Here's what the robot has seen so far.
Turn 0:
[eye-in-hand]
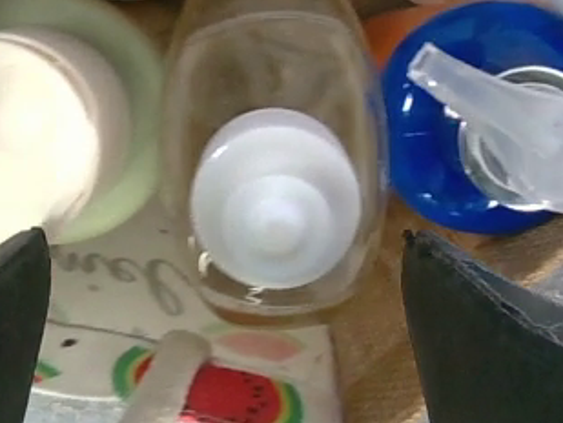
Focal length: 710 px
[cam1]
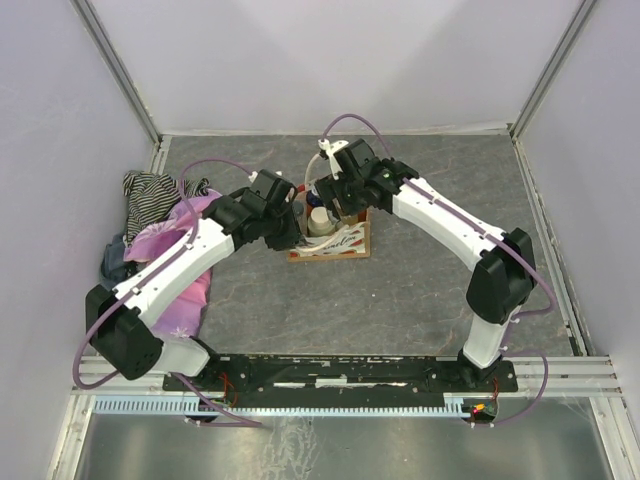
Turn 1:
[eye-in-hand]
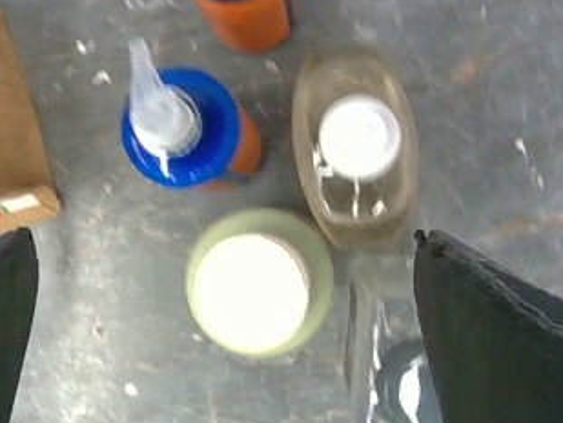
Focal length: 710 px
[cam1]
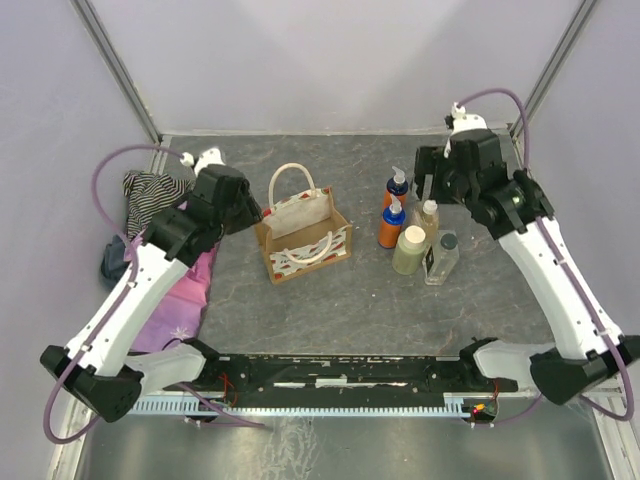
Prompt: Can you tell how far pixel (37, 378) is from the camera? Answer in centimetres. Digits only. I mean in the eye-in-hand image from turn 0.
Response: 17.9

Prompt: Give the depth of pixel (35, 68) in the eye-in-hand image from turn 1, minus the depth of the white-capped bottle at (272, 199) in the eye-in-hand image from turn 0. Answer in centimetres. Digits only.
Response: 32.6

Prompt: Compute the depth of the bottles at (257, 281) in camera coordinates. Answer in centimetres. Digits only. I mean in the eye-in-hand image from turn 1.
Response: 29.4

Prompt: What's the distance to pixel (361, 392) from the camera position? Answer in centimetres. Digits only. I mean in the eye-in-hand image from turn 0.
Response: 18.6

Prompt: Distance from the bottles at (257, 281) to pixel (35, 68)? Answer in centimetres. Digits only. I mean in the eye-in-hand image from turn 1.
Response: 25.4

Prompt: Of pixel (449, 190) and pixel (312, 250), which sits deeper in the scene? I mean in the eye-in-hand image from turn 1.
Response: pixel (449, 190)

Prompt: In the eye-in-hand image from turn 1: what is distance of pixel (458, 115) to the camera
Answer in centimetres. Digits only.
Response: 44.5

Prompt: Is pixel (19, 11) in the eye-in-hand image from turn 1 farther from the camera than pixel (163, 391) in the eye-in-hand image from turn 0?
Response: yes

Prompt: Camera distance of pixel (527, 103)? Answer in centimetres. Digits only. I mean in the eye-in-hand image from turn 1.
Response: 44.3

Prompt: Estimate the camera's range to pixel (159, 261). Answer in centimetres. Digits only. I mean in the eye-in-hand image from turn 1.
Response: 45.6

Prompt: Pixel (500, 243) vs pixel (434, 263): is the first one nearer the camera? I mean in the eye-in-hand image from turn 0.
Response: no

